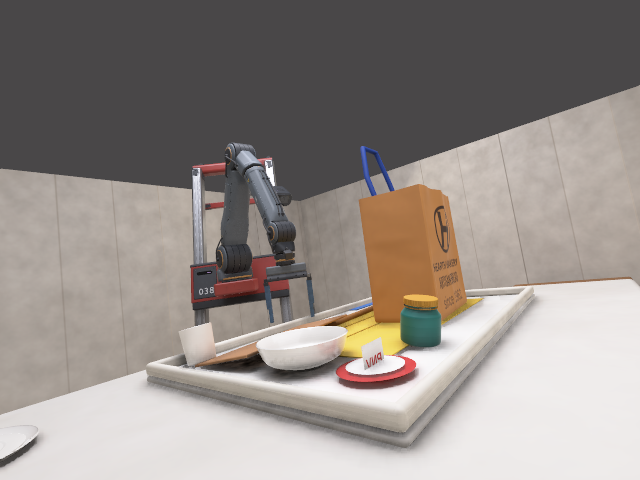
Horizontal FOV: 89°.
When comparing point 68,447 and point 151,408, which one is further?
point 151,408

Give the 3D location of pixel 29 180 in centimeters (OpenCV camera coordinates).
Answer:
(-166.5, -34.1, 185.7)

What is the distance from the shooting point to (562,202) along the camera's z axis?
211.1cm

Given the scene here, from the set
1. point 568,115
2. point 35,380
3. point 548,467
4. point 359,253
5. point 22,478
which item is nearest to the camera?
point 548,467

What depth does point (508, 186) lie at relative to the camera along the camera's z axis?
230.6 centimetres

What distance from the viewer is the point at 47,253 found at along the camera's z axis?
1.863 m

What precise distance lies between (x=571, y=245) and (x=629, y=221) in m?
0.307

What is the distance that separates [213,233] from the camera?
270.7 cm

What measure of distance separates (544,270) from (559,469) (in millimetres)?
2335

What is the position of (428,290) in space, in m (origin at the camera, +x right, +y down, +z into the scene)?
(0.264, 0.123, 0.787)

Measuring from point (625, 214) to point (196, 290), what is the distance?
2.437 m

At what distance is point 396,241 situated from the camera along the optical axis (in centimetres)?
83.6

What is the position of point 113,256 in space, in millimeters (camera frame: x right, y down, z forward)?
(-1349, 108, 2116)

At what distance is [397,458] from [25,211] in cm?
233.0

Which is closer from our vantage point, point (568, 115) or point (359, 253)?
point (568, 115)

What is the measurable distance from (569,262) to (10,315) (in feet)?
10.739

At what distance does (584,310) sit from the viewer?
0.768 m

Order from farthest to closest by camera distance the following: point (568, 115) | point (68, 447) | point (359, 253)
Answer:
point (359, 253) > point (568, 115) > point (68, 447)

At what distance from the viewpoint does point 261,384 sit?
0.451 m

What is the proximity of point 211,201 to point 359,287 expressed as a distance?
5.134 feet

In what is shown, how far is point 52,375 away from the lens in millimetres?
1790

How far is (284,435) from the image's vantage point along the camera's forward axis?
37.2 centimetres
